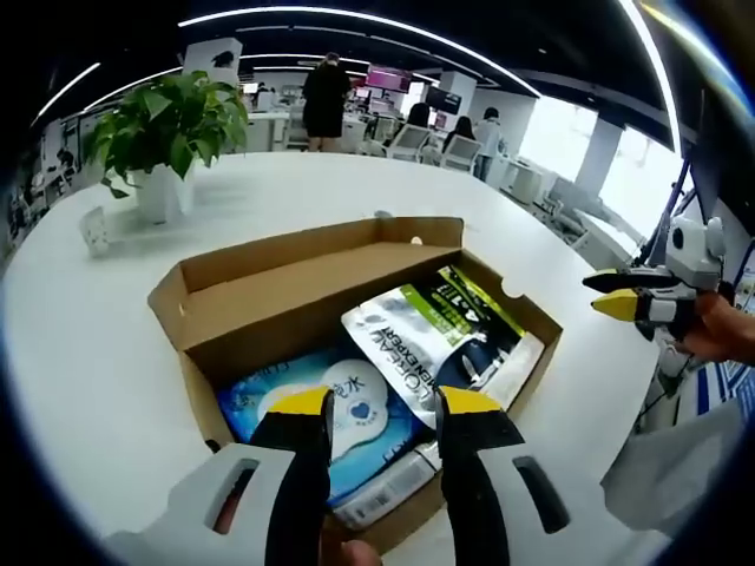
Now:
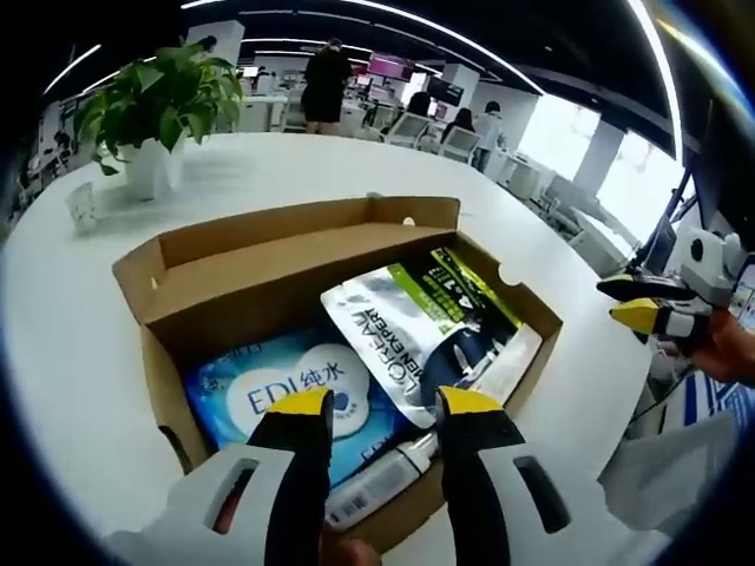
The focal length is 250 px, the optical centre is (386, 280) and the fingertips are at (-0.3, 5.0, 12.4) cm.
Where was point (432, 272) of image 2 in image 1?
[440, 290]
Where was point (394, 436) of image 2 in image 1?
[412, 439]
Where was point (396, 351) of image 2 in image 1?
[411, 364]
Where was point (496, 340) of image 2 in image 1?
[501, 349]
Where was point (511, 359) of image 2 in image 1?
[515, 366]
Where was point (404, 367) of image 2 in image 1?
[418, 377]
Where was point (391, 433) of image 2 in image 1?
[409, 436]
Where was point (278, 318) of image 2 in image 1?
[303, 339]
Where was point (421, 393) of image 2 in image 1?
[434, 399]
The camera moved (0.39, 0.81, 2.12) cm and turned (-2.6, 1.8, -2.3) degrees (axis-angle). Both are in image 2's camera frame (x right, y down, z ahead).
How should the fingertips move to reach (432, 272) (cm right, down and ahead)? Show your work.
Same point in image 1: (440, 290)
Lens distortion: small
Without the rotation = (440, 290) rotated by (2.6, -1.8, 2.3) degrees = (432, 281)
Parallax in y = 281 - 272 = 9 px, too small to triangulate
Estimated depth ≈ 22.9 cm
Right of the camera = (x - centre x) * depth / focal length = (432 - 386) * 22.9 / 250 = 4.2 cm
Down from the camera = (y - centre y) * depth / focal length = (272 - 280) * 22.9 / 250 = -0.7 cm
Offset = (right, down, depth) - fingertips = (4.2, -0.7, 22.9) - (-0.3, 5.0, 12.4) = (4.5, -5.7, 10.5) cm
Between the fingers? no
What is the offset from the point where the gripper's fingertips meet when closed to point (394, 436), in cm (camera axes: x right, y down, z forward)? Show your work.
Same point in image 1: (412, 439)
Lens distortion: too large to triangulate
Estimated depth ≈ 15.1 cm
Right of the camera ≈ 0.6 cm
Down from the camera ≈ 11.0 cm
Offset = (right, down, depth) - fingertips = (0.6, 11.0, 15.1) - (-0.3, 5.0, 12.4) = (0.9, 6.0, 2.7) cm
Between the fingers? no
